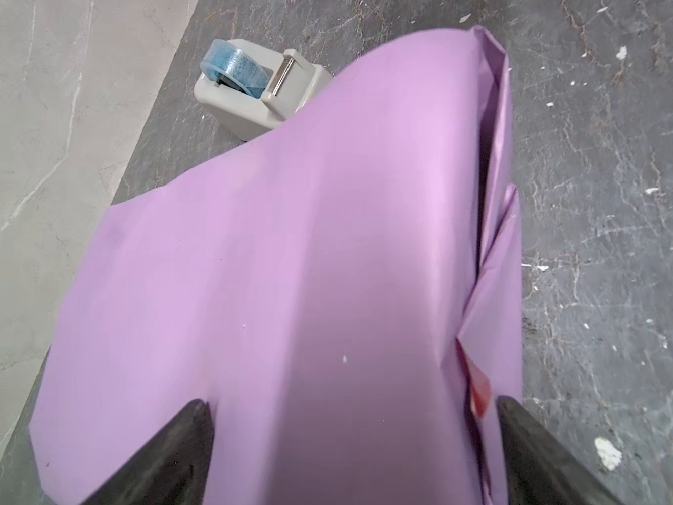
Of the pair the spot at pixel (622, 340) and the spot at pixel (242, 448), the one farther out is the spot at pixel (622, 340).
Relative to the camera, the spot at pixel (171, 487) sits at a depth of 3.1 inches.
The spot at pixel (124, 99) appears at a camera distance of 18.9 inches.
